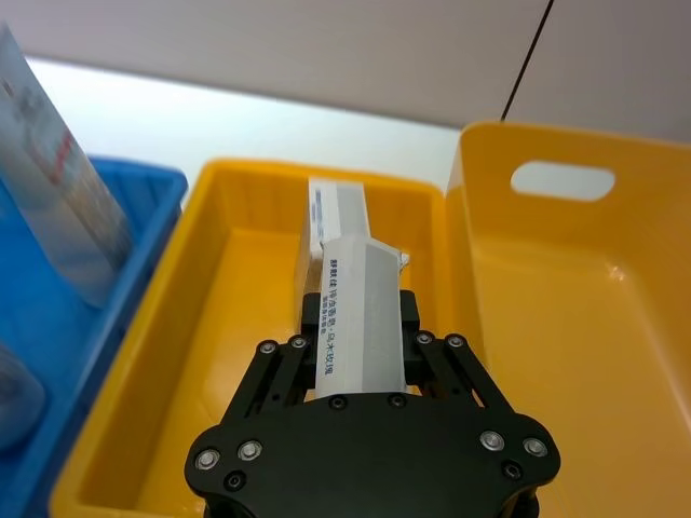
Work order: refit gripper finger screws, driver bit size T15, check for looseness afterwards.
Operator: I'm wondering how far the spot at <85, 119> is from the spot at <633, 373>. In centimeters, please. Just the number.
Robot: 55.9
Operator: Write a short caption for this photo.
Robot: A black robotic gripper handles a white box with printed text above a plastic bin.
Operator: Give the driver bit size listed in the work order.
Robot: T15
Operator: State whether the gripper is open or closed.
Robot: Closed around a white box.
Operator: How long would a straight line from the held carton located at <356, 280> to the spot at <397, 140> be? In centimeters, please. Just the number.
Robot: 35.2
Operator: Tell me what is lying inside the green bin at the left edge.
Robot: That bin is blue, not green; it holds a printed package and another partly visible item.
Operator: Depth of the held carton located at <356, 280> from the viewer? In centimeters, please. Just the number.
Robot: 14.9
